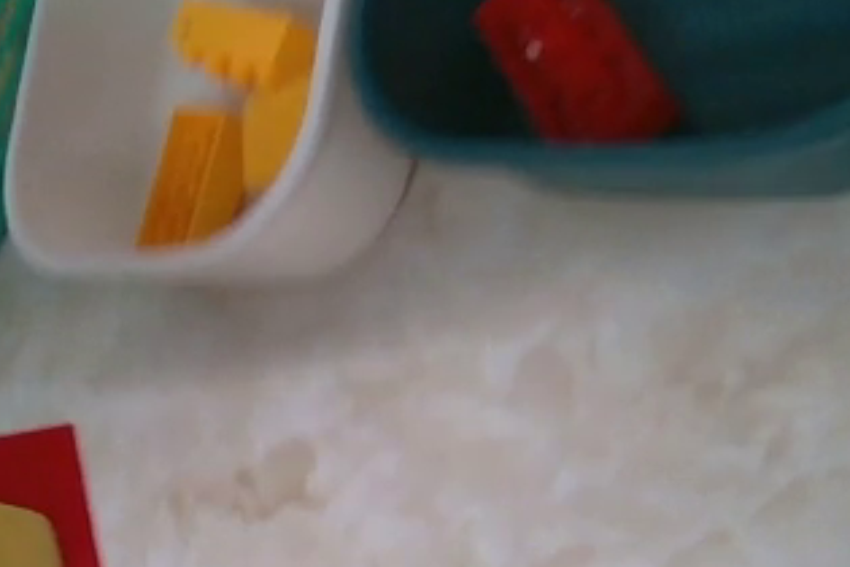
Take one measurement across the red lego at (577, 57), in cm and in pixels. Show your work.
True size ≈ 3.4 cm
Opposite edges: (518, 98), (623, 27)
Size in pixels = √((623 - 518)² + (98 - 27)²) = 127 px
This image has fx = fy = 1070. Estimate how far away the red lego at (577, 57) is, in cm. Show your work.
Distance from the camera = focal length · true size / size in pixels = 1070 · 3.4 / 127 = 28.6 cm
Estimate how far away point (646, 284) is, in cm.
29.7
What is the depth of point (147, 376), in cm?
43.7
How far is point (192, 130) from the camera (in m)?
0.407
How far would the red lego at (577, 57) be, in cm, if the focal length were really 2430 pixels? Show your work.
Distance from the camera = focal length · true size / size in pixels = 2430 · 3.4 / 127 = 65.1 cm
